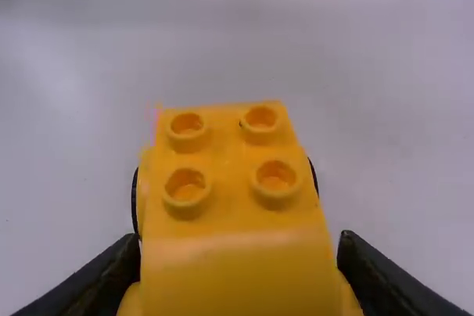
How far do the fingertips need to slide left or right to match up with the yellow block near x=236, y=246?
Left: 0.1cm
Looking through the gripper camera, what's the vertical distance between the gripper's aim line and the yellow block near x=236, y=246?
Up: 2.3cm
